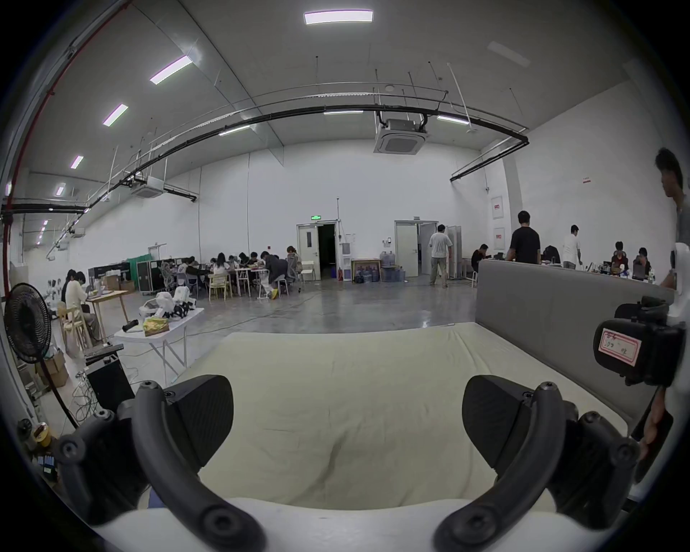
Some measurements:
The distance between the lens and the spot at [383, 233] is 7.0 m.
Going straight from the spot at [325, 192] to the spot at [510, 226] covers 6.8 m.
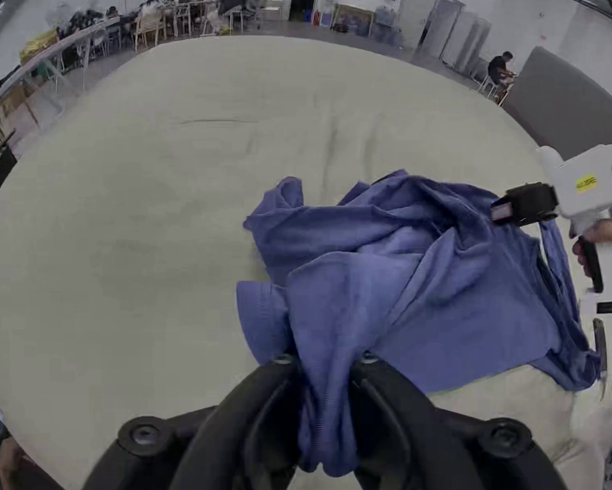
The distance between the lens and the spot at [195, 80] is 0.4 m.
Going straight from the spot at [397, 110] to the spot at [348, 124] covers 0.2 m.
